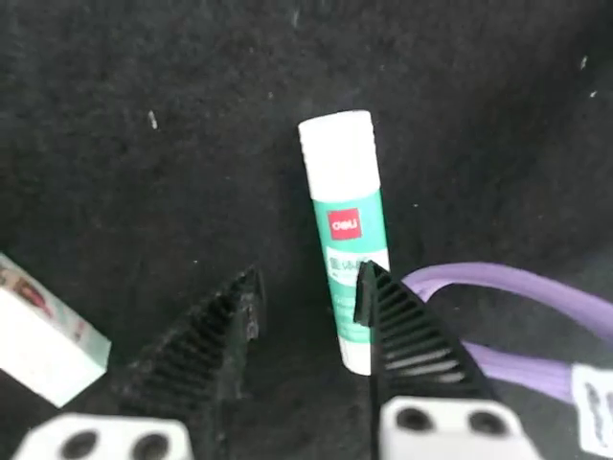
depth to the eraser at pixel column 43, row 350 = 112 millimeters.
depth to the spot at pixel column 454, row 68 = 144 millimeters.
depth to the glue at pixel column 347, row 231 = 130 millimeters.
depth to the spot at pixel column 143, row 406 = 83 millimeters.
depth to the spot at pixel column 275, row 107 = 129 millimeters.
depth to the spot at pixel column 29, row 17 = 106 millimeters.
